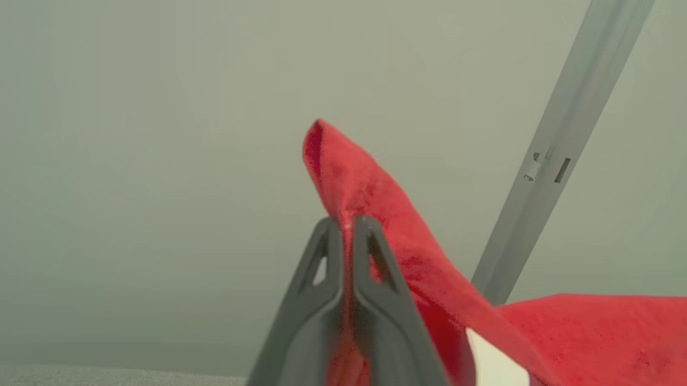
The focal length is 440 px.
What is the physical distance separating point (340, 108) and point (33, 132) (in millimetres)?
330

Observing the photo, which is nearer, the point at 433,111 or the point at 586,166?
the point at 433,111

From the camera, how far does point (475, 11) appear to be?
460mm

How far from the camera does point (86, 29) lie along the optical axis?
1.349 ft

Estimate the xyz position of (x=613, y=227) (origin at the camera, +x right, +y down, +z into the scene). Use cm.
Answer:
(38.1, 4.9, 61.4)

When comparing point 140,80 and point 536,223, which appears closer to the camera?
point 140,80

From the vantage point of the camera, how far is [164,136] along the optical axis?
46.6 cm

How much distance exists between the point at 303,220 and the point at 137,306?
0.25m

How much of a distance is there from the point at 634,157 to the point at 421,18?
0.35 metres

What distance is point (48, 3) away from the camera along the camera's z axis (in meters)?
0.40

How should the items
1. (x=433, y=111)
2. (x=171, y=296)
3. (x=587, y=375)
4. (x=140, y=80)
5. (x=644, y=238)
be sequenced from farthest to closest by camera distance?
(x=644, y=238) > (x=171, y=296) > (x=433, y=111) > (x=140, y=80) > (x=587, y=375)

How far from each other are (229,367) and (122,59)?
0.44 metres

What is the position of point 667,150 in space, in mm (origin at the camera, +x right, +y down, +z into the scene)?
(425, -55, 571)

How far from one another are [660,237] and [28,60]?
82.9 centimetres

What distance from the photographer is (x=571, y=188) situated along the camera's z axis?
578mm

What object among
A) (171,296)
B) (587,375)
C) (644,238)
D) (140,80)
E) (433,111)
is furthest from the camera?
(644,238)

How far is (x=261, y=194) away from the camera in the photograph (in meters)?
0.51

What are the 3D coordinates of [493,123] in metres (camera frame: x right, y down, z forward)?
(0.178, -0.083, 0.519)

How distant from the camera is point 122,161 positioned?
470mm

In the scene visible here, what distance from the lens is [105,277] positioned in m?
0.53

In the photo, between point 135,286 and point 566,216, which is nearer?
point 135,286

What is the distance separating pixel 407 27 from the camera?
0.46 m
